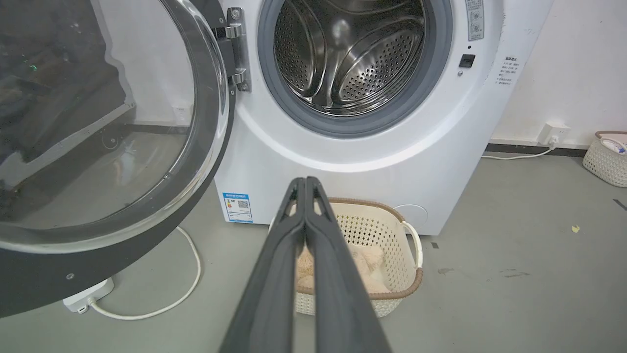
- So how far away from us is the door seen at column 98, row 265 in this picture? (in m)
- 0.30m
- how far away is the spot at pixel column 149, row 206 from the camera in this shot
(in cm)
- 30cm
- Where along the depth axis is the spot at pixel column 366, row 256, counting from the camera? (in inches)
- 22in
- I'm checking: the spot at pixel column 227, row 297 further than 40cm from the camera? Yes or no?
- Yes
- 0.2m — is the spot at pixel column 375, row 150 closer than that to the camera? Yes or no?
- No
